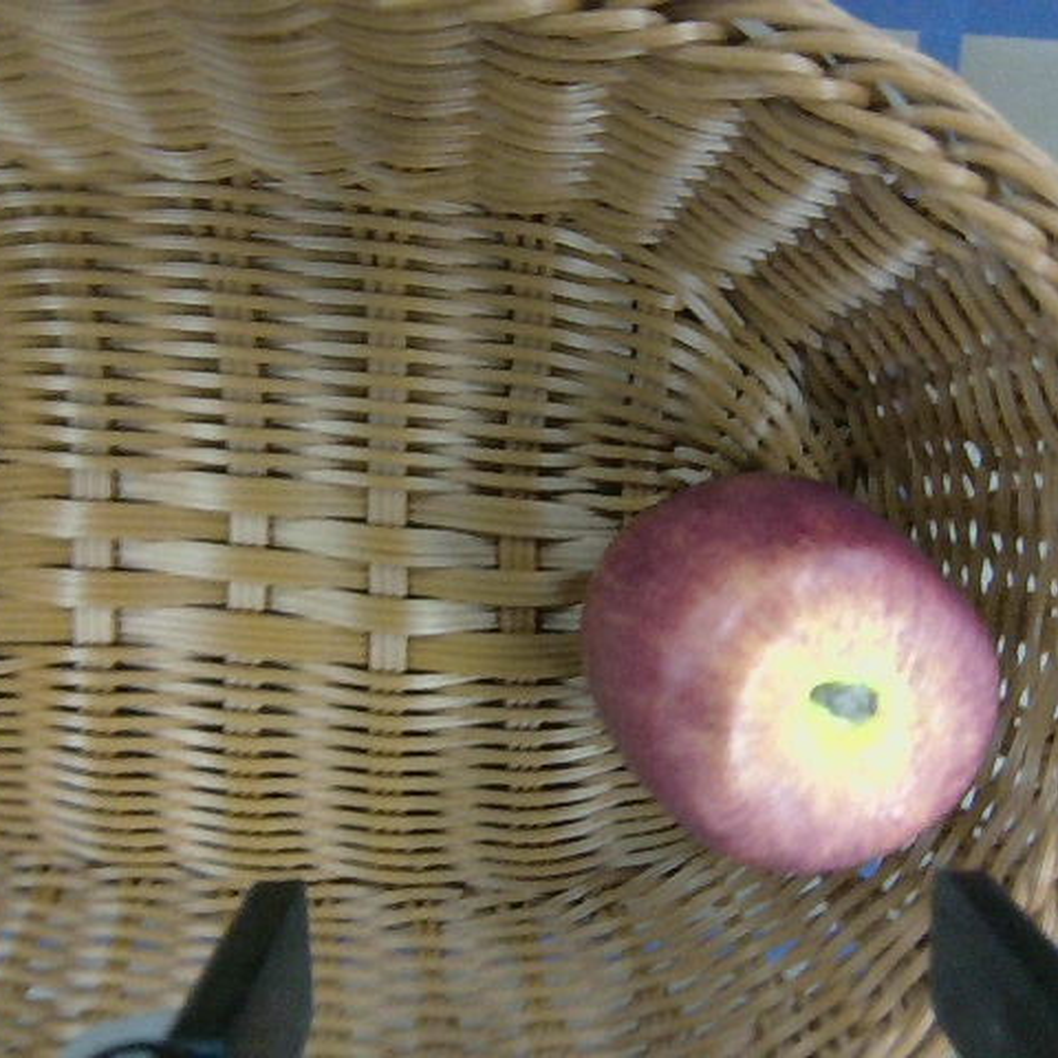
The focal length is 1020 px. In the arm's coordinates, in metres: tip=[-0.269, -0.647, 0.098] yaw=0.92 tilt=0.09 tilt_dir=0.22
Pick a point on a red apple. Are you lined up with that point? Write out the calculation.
Red apple: pixel (794, 677)
Going straight down, the gripper lands at: (565, 713)
Gap right in the picture ≈ 0.035 m
Gap up in the picture ≈ 0.029 m
Picture right, in the arm's axes = (cos(yaw), sin(yaw)) = (cos(0.92), sin(0.92)) = (0.606, 0.796)
Picture up, in the arm's axes = (-sin(yaw), cos(yaw)) = (-0.796, 0.606)
Move = gap right * picture right + gap up * picture up = 0.035 * (0.606, 0.796) + 0.029 * (-0.796, 0.606) = (-0.002, 0.045) m
New position = tip + move = (-0.269, -0.647) + (-0.002, 0.045) = (-0.271, -0.602) m
Length of the move = sqrt((-0.002)^2 + 0.045^2) = 0.045 m
Lined up (within 0.02 m)? 0.045 >= 0.02, so no
